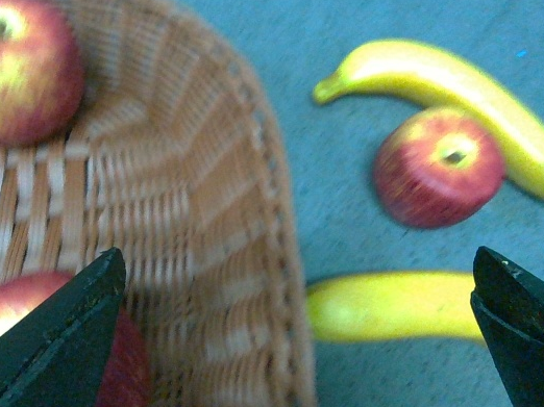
1. Which direction, left or right from the camera's perspective, does the red-and-yellow apple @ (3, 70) travel if someone pushes it directly away from the banana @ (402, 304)?
left
2. To list the banana ahead of the red-and-yellow apple when naming things across the image from one edge to the other, which edge, left or right, do you begin at?
right
3. When a scanner sweeps this picture from top to bottom, does it reach the banana earlier than the red-and-yellow apple?
no
